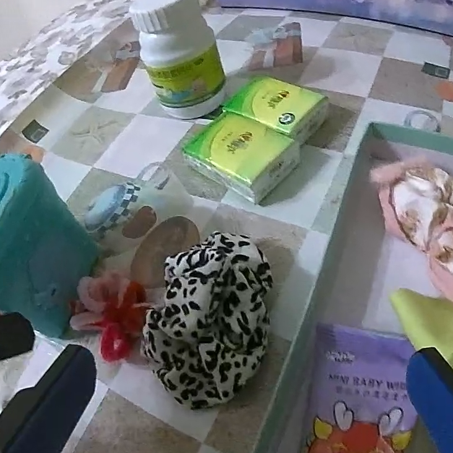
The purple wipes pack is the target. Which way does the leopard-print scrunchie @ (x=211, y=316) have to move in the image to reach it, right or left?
right
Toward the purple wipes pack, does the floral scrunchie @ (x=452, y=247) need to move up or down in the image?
down
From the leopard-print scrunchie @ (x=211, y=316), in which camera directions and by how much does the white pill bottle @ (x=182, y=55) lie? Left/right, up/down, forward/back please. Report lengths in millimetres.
left 30 mm, then up 166 mm, then forward 79 mm
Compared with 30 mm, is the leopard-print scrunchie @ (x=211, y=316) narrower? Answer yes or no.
no
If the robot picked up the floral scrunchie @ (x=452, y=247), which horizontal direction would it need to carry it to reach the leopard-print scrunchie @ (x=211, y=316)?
left
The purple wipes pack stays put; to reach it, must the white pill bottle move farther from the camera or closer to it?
closer
